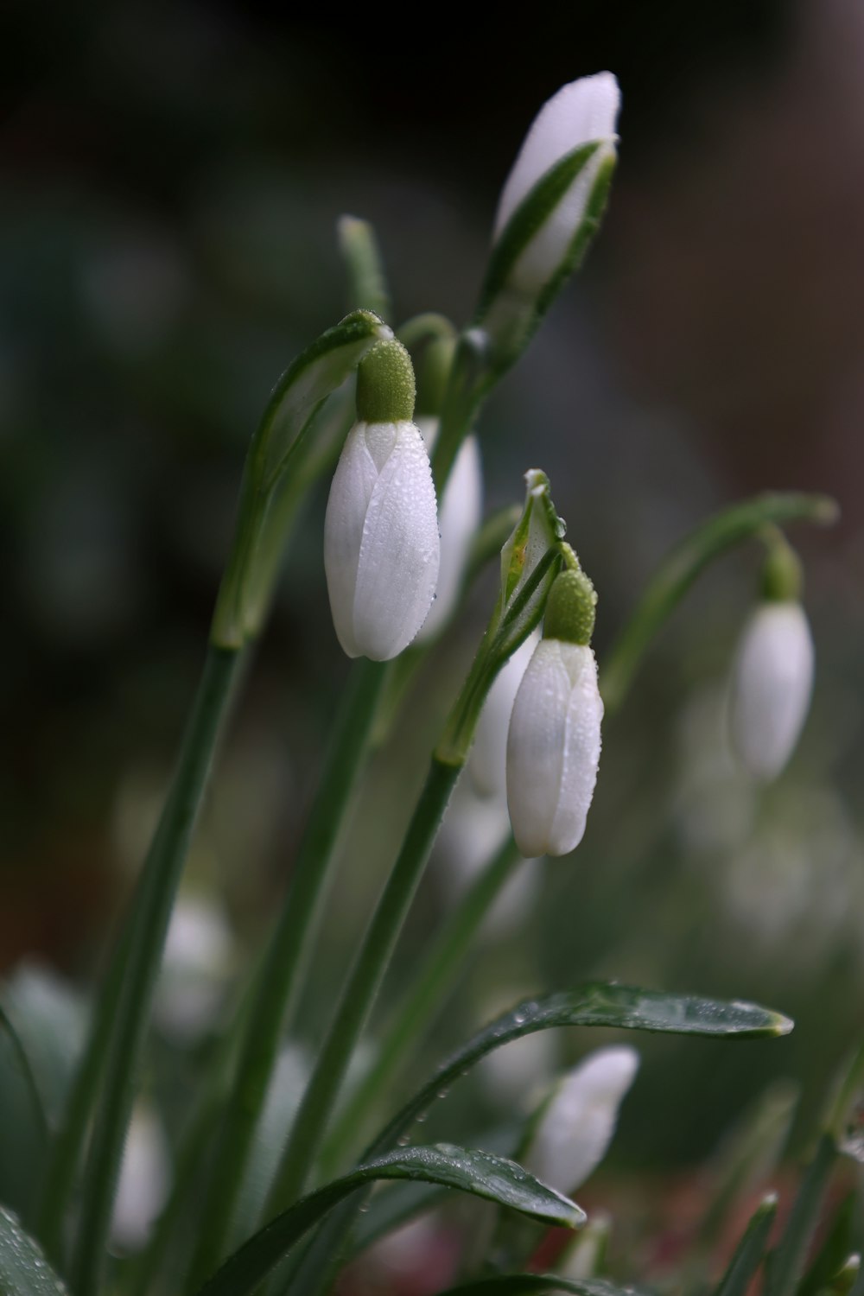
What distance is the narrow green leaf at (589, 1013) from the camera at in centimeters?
17.9 centimeters
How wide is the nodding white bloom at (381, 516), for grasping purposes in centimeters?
0.9 centimeters
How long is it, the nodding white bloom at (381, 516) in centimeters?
2.6 centimeters
